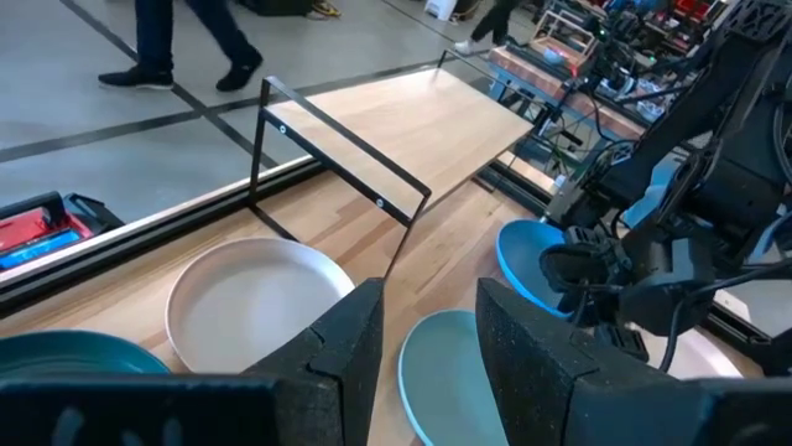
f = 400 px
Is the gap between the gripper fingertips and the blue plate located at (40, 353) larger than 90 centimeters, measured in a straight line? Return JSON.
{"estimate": false}
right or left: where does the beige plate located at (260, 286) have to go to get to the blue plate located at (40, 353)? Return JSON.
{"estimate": "left"}
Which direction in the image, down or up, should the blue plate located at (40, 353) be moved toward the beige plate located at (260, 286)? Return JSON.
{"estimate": "up"}
